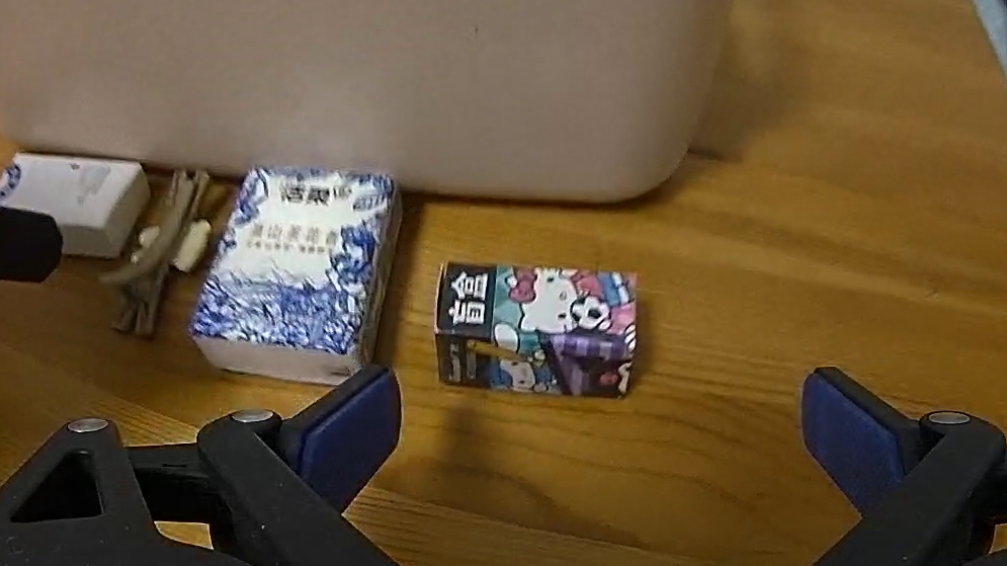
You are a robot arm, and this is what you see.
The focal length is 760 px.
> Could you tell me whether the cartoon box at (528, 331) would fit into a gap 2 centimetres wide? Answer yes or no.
No
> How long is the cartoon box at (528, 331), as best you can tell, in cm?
5.0 centimetres
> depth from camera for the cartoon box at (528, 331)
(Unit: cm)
18.5 centimetres
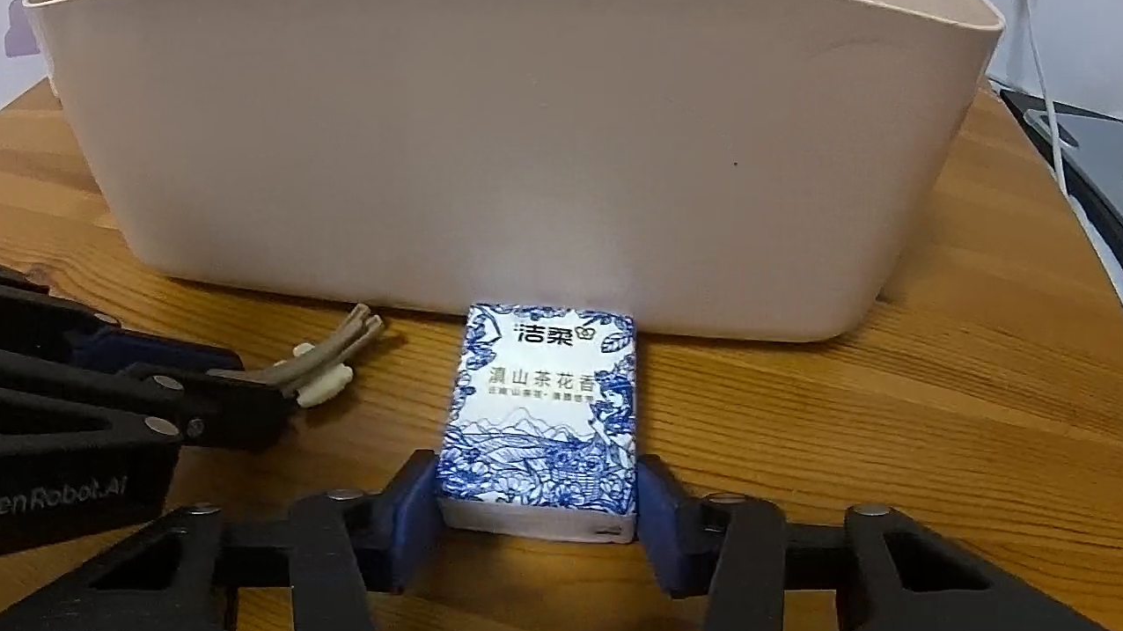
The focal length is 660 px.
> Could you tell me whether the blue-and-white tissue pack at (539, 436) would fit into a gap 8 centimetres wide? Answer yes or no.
Yes
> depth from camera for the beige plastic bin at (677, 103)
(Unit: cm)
13.5 centimetres
